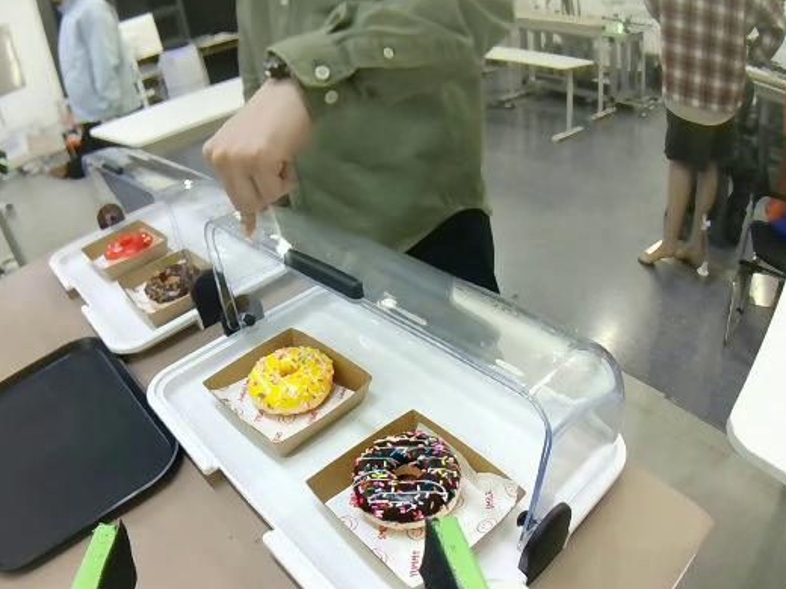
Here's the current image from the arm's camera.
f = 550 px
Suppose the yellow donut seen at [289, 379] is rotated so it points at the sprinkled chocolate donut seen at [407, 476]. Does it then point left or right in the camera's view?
right

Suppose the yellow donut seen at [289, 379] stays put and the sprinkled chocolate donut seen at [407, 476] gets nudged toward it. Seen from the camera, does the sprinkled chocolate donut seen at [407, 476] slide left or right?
left

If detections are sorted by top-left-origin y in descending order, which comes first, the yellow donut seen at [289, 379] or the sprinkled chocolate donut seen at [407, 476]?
the sprinkled chocolate donut

